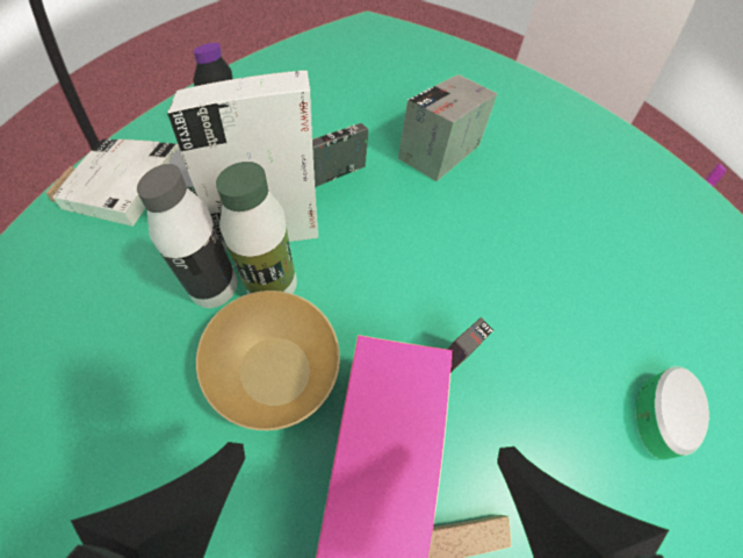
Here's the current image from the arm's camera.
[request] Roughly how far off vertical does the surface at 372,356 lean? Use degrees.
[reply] 90 degrees
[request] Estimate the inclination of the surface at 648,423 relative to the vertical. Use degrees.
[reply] 0 degrees
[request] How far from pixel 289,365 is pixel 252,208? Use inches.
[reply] 5 in
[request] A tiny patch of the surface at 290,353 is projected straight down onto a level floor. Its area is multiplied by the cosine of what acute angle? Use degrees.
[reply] 0 degrees
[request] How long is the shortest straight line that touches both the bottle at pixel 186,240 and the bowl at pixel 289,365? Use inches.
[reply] 1 in
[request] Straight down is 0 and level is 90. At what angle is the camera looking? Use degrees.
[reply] 32 degrees
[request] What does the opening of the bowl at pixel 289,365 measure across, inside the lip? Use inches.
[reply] 4 in
